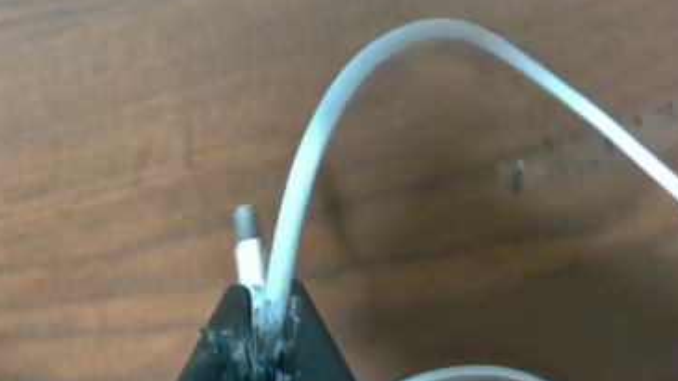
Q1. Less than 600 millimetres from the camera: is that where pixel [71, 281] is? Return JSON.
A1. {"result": true}

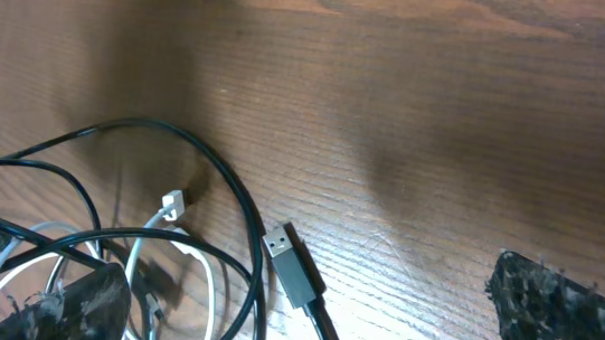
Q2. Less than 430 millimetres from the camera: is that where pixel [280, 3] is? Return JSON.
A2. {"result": true}

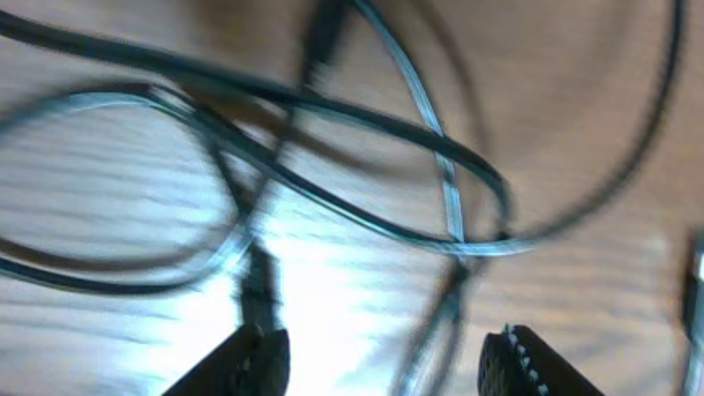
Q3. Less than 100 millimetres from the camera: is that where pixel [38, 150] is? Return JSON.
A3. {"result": false}

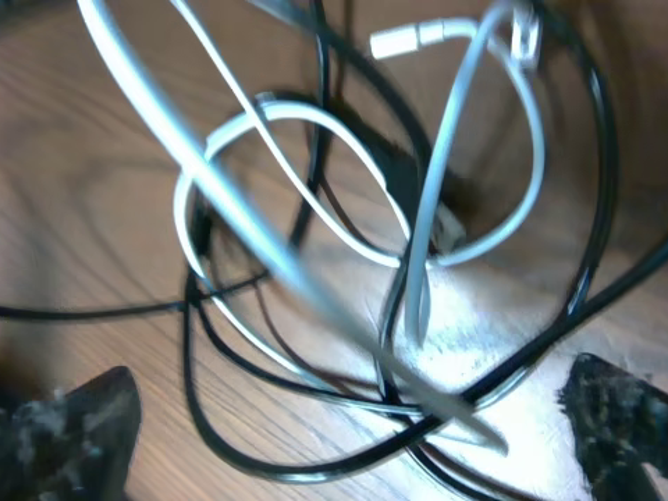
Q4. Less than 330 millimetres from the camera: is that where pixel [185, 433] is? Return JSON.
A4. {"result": true}

